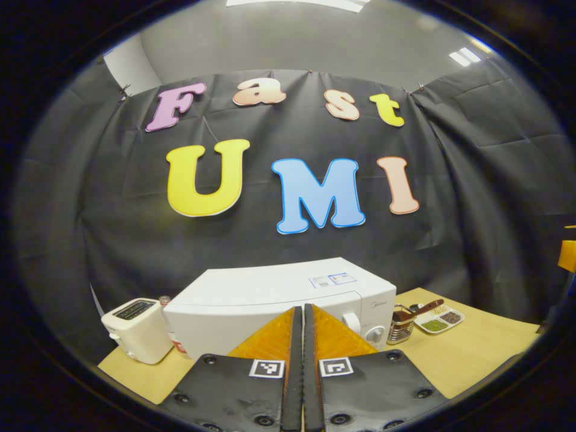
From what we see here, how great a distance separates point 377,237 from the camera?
0.724 metres

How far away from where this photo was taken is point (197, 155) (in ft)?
2.180

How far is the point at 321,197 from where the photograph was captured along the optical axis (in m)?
0.721

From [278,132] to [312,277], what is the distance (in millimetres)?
655

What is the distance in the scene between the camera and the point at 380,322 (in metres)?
0.289

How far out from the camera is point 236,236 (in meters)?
0.656

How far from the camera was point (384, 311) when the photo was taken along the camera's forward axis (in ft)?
0.943

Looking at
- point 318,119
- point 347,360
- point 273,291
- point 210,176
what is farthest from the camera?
point 318,119

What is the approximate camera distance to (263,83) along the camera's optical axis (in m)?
0.794

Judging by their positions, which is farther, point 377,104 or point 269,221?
point 377,104

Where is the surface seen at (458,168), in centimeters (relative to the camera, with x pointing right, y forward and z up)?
(95.3, 73.3, 31.6)

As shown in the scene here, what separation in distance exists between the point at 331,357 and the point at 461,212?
45.57 inches

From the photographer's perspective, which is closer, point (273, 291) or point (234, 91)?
point (273, 291)

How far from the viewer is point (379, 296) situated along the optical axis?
283 millimetres

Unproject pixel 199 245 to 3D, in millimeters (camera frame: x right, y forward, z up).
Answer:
(-316, 626, -118)

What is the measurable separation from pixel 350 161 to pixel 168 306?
0.827 metres

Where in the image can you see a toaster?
(137, 330)

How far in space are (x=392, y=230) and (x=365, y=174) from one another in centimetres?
29.8

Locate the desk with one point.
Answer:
(473,354)
